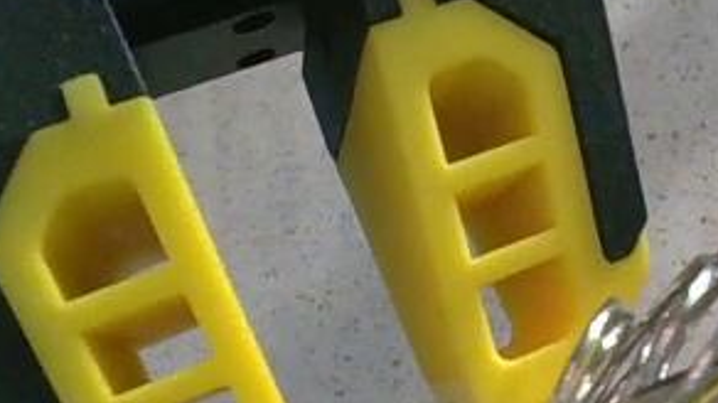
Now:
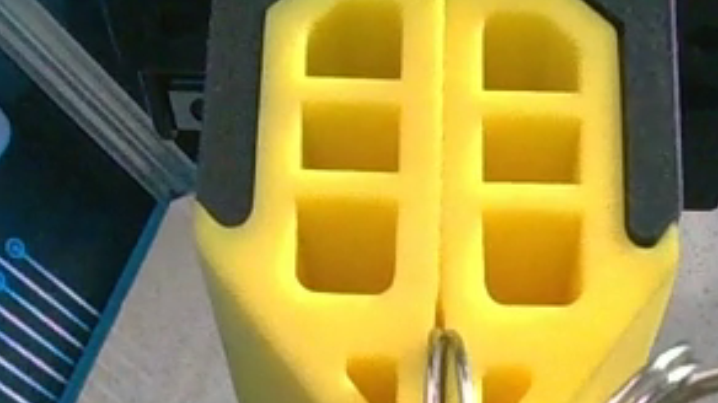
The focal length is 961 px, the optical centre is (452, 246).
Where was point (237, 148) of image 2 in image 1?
moved
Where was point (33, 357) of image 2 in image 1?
out of view
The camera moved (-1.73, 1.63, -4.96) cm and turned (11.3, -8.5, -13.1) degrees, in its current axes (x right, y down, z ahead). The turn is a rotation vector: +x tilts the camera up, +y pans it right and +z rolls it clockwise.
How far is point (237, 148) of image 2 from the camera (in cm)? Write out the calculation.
Match in image 1: it moved, so can't triangulate
Depth by eye: about 9.9 cm
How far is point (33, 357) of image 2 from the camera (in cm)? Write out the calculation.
Match in image 1: out of view, so can't triangulate
Depth by eye: about 77.5 cm
